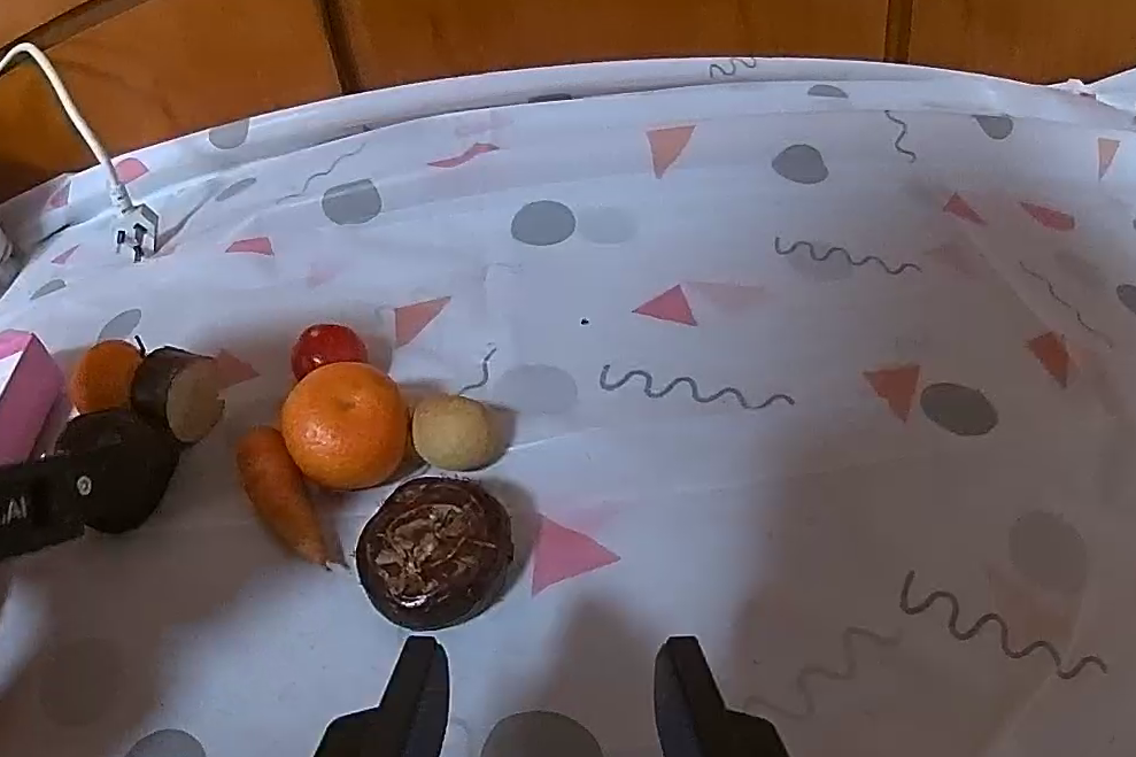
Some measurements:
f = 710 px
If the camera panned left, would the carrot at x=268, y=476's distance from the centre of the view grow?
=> no
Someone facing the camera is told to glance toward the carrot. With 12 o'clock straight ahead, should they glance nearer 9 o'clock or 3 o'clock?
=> 3 o'clock
